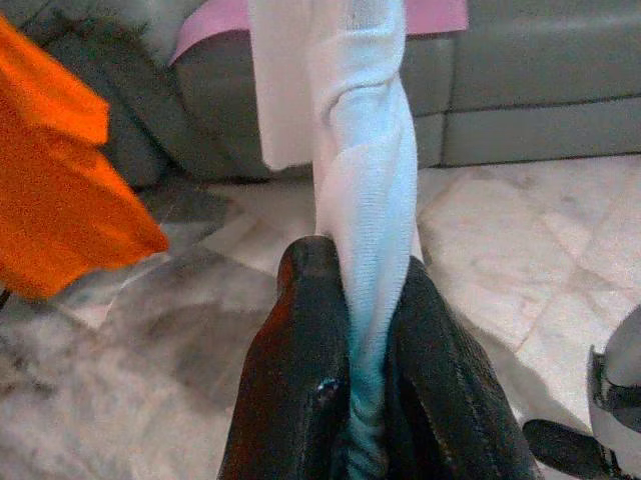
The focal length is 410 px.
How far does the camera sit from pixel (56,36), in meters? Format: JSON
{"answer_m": 0.85}
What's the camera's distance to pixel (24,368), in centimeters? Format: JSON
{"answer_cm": 91}
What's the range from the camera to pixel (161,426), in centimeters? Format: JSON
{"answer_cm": 78}
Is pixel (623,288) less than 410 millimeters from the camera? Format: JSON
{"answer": false}
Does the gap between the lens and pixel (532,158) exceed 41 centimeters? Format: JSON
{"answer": true}
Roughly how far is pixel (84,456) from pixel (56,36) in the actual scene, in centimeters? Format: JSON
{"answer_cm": 86}
